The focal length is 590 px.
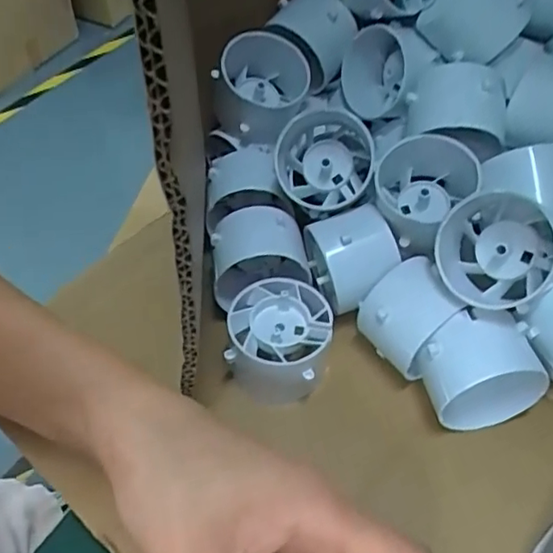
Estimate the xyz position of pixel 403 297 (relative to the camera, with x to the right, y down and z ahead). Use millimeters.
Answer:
(58, 9, 267)

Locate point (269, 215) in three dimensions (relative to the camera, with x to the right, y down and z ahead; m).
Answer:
(-0.003, -0.030, 0.290)

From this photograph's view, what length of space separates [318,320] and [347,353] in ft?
0.123

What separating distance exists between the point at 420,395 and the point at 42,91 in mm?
1406

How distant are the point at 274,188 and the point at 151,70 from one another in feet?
0.610

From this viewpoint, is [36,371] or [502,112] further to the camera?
[502,112]

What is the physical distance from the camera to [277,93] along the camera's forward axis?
0.343 m

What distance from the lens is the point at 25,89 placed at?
4.743 feet

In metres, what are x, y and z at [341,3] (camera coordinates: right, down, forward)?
(0.036, -0.151, 0.327)

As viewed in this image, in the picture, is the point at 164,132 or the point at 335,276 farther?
the point at 335,276

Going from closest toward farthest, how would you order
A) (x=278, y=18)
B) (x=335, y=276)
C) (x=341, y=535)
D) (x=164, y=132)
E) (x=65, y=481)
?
(x=164, y=132)
(x=341, y=535)
(x=65, y=481)
(x=335, y=276)
(x=278, y=18)

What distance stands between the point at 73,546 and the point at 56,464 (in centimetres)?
3.5

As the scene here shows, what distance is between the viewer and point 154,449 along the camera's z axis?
19.3 cm

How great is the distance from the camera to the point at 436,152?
0.306 meters

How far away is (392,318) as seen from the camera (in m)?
0.265

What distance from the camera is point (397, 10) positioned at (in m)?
0.311

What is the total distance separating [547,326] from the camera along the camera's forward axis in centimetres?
26.5

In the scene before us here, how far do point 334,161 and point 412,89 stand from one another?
5.3 centimetres

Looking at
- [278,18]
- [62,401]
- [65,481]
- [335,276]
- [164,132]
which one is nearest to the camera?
[164,132]

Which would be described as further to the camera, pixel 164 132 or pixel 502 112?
pixel 502 112

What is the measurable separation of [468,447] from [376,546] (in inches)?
4.53

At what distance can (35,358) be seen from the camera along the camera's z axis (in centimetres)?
22.2

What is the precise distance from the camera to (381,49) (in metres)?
0.333
